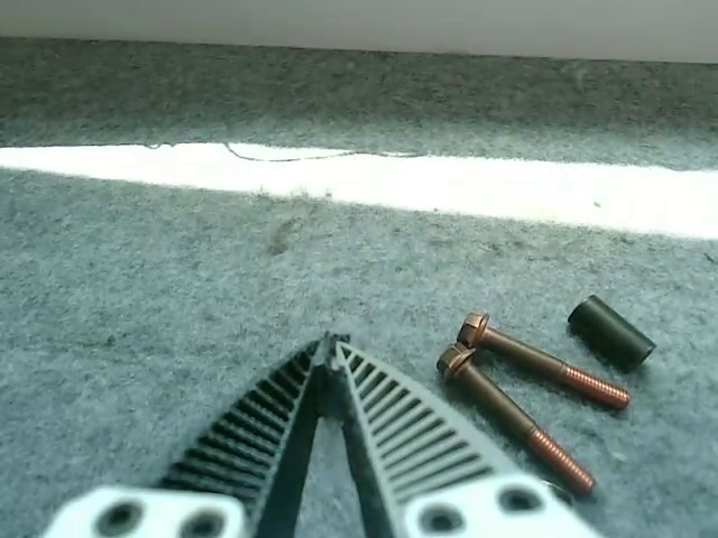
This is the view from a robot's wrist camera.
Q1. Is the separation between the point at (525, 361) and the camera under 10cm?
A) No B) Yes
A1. A)

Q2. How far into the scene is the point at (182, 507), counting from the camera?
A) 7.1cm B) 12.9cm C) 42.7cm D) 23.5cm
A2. A)

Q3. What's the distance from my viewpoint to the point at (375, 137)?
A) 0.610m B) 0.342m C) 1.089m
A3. B)

